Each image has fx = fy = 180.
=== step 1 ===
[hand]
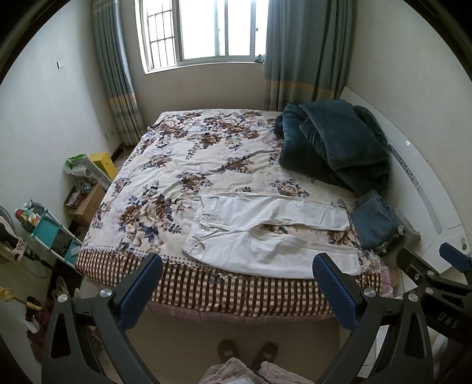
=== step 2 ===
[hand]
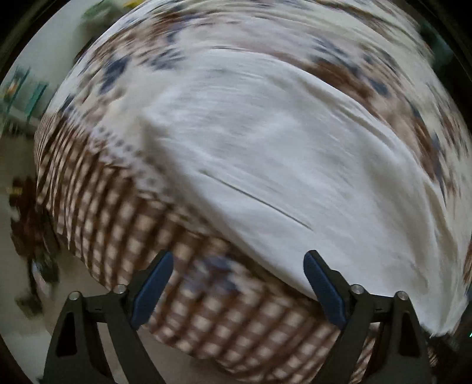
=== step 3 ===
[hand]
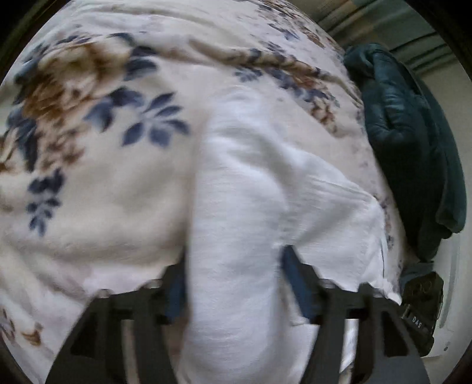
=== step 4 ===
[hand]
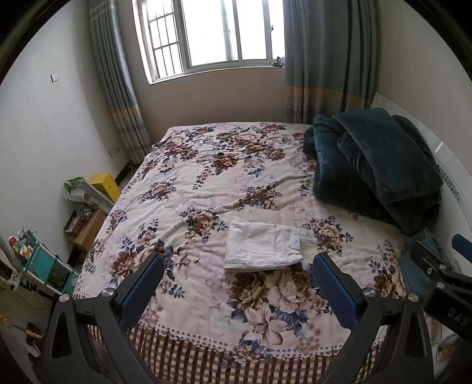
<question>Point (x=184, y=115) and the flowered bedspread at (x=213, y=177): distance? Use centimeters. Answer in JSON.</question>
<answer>{"result_cm": 116.0}</answer>
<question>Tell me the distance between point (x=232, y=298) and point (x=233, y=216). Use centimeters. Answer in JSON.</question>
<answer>{"result_cm": 37.9}</answer>
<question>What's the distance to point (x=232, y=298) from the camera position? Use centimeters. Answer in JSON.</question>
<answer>{"result_cm": 58.3}</answer>
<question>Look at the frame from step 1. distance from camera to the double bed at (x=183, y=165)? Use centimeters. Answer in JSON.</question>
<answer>{"result_cm": 118.9}</answer>
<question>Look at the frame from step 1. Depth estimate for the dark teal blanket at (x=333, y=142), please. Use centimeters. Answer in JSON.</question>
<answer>{"result_cm": 93.9}</answer>
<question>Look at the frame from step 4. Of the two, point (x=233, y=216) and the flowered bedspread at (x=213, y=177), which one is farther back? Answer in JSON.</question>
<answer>{"result": "flowered bedspread at (x=213, y=177)"}</answer>
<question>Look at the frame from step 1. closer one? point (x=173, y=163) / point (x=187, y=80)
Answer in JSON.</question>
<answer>{"result": "point (x=173, y=163)"}</answer>
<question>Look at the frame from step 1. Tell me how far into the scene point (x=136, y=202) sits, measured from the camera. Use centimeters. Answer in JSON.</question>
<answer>{"result_cm": 97.9}</answer>
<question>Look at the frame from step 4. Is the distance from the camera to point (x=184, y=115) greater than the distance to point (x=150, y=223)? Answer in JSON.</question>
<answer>{"result": true}</answer>
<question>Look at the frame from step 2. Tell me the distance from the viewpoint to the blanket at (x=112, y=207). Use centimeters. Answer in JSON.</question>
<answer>{"result_cm": 19.9}</answer>
